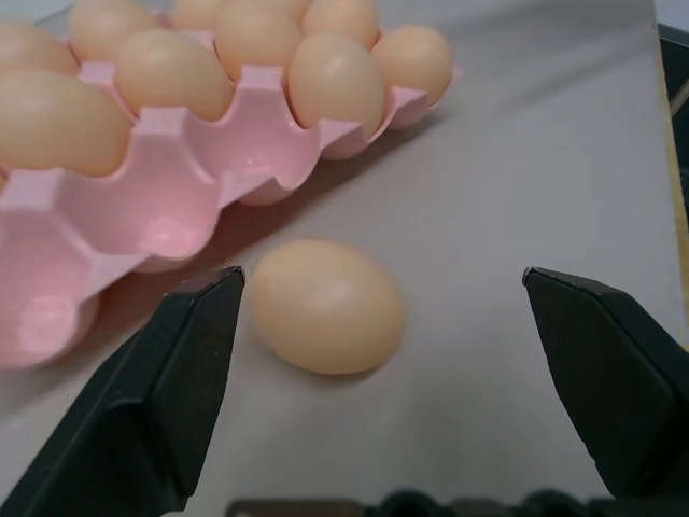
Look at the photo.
Tell me if the surface at (x=656, y=397) is beyond 0.13 meters from the camera. Return a boolean. Answer: False
What depth does the camera see the surface at (x=357, y=459) at? Reply in plain English. Answer: From where the picture was taken, the surface at (x=357, y=459) is about 0.114 meters away.
Tell me the distance from the viewpoint to the surface at (x=554, y=345). Reply in plain English. Answer: Seen from the camera, the surface at (x=554, y=345) lies at a depth of 0.091 meters.
